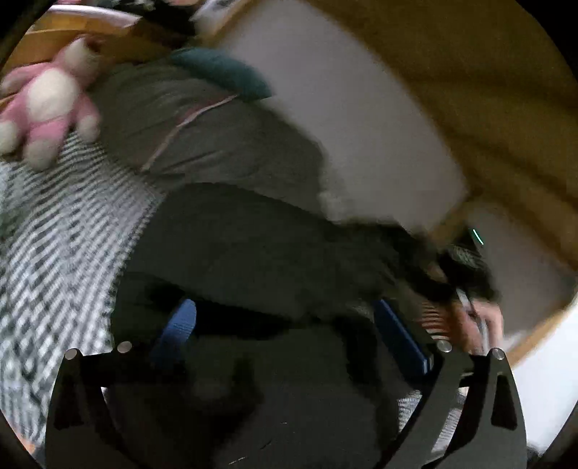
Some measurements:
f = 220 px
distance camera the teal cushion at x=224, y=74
577 millimetres.

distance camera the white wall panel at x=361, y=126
1099 millimetres.

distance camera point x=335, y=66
917 millimetres.

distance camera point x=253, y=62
921 millimetres.

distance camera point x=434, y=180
1260 millimetres.

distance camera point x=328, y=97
1019 millimetres.

